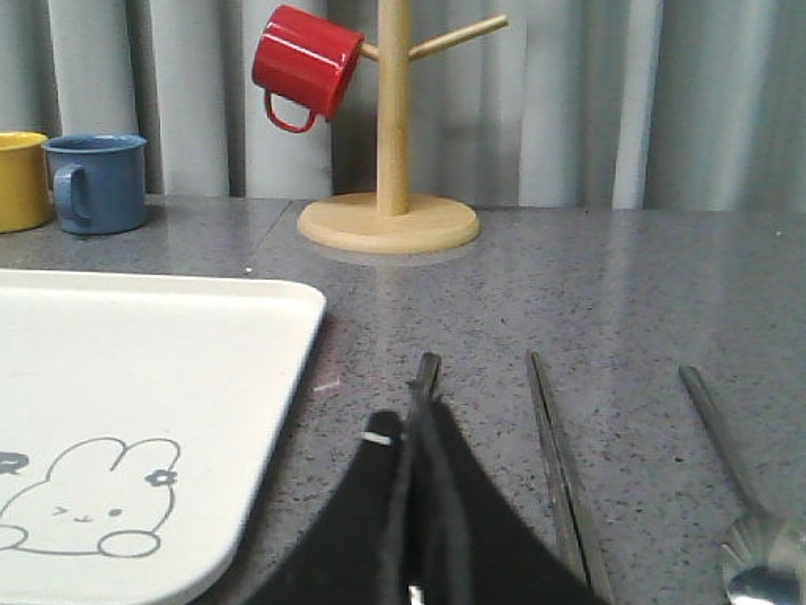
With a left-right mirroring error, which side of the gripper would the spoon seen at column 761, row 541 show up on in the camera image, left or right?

Left.

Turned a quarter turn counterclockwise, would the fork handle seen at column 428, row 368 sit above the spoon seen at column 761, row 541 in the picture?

No.

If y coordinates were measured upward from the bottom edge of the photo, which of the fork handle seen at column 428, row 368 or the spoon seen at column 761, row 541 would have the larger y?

The fork handle.

